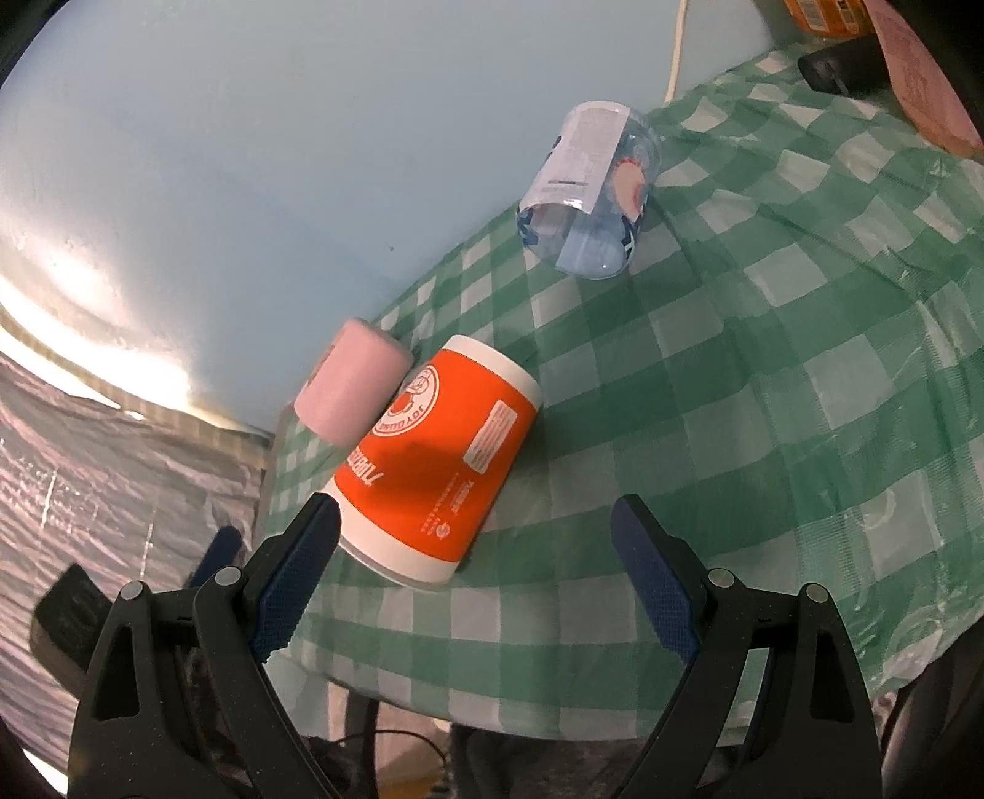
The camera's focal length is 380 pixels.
> To get the checkered cloth near column 780, row 370 over to the pink bottle, would it have to go right or left in the image?
Left
> As the camera sees it, how much left or right, up or down, and forward or back does the pink bottle near column 363, row 367 need to travel to get to the orange cup near column 415, row 492? I need it in cm.
6.1 cm to the right, then 6.6 cm down, then 12.1 cm back
> The orange cup remains still. In the picture, must the checkered cloth near column 780, row 370 travel down or up to get to it?
Down
> How does the pink bottle compare with the checkered cloth near column 780, row 370 in distance from the camera? Answer farther or closer.
Farther
> With the gripper fingers opening to 5.5 cm, is the orange cup too wide to fit between them?
Yes
